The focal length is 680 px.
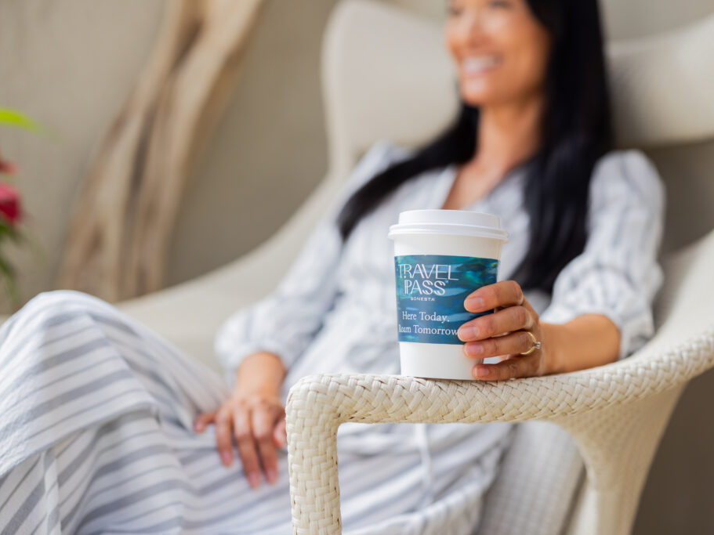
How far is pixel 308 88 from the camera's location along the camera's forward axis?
2220mm

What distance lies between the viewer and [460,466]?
2.50 ft

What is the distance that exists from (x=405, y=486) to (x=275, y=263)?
69 cm

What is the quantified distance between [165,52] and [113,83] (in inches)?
13.0

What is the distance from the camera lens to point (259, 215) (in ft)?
7.30

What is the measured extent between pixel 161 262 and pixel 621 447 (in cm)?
148

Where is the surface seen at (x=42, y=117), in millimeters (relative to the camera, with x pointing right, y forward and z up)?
(-885, 1931, 422)

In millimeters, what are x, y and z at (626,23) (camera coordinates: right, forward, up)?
(519, 1308, 469)

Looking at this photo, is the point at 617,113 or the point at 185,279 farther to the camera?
the point at 185,279

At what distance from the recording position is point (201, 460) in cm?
74

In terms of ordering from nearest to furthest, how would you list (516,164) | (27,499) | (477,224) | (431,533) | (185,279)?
1. (477,224)
2. (27,499)
3. (431,533)
4. (516,164)
5. (185,279)

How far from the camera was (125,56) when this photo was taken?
2027 mm

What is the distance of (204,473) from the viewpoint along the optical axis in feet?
2.38

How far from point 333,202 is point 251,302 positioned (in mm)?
245

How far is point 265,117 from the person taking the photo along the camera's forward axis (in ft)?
7.17

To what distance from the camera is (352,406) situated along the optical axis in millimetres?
481

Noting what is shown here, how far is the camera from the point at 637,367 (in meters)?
0.58

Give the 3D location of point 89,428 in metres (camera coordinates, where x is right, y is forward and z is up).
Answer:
(-0.25, 0.65, -0.15)

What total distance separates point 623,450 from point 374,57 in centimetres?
93

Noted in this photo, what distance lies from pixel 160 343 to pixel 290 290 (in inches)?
13.5

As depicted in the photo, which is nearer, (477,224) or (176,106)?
(477,224)

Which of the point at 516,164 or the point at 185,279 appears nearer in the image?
the point at 516,164

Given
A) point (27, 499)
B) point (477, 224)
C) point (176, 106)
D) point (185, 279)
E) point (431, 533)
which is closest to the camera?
point (477, 224)
